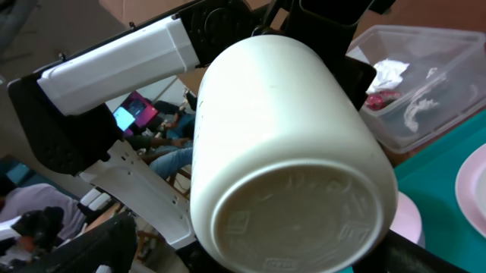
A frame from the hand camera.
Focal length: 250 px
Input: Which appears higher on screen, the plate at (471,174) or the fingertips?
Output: the plate at (471,174)
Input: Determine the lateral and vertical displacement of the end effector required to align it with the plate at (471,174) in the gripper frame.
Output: 11.8 in right, 4.2 in down
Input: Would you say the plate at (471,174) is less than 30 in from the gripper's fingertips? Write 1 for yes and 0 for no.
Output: 1
